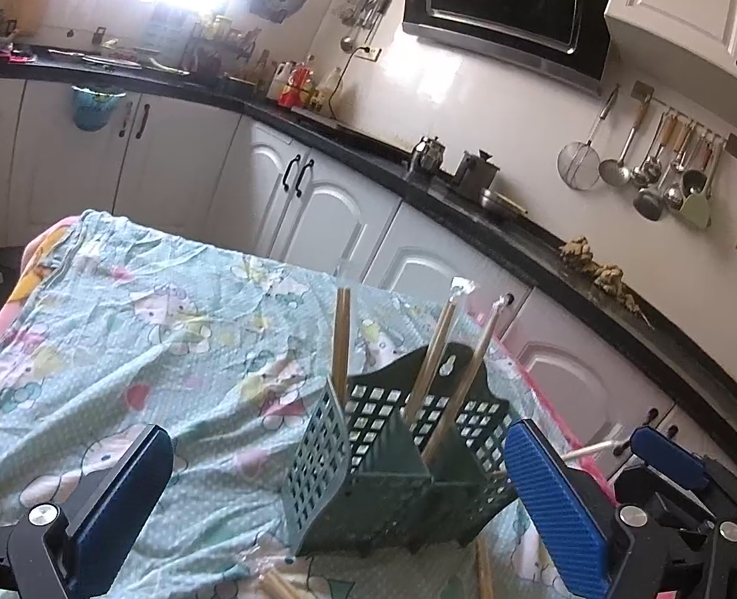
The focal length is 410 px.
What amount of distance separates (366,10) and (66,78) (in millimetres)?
1440

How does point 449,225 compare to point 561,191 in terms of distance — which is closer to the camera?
point 449,225

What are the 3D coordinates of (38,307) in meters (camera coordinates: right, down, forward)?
(-0.336, 0.004, 0.321)

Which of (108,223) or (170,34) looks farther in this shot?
(170,34)

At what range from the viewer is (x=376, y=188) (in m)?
1.046

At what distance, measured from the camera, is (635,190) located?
1.077 meters

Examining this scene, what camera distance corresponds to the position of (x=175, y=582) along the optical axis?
183mm

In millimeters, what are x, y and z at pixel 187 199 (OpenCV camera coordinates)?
(-694, -397, 1450)

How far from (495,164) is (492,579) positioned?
1356mm

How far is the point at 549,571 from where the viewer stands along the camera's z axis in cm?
32.1

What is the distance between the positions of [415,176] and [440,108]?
529mm

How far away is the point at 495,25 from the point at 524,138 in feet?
1.452

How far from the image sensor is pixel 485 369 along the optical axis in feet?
1.011

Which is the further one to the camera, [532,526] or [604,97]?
[604,97]

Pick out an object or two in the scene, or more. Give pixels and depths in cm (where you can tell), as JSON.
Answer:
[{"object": "cartoon-print tablecloth", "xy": [134, 349], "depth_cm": 34.9}, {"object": "dark green mesh utensil basket", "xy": [367, 475]}]

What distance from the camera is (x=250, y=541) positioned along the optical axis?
24.1cm

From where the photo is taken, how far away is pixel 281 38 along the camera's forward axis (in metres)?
1.755

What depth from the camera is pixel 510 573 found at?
0.305 metres
